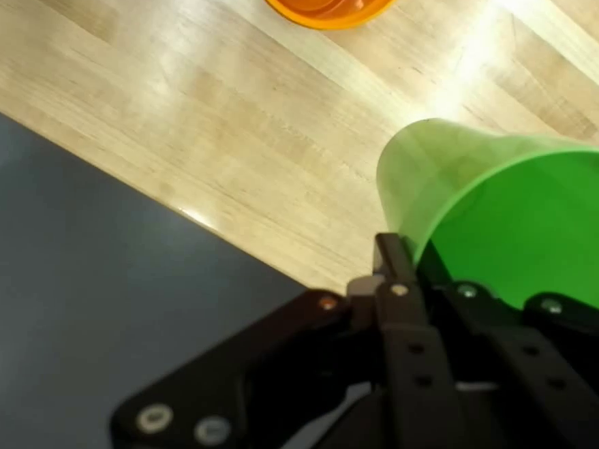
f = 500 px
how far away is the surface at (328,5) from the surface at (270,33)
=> 0.058 metres.
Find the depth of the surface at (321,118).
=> 0.442 metres.
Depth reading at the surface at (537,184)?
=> 0.224 metres.
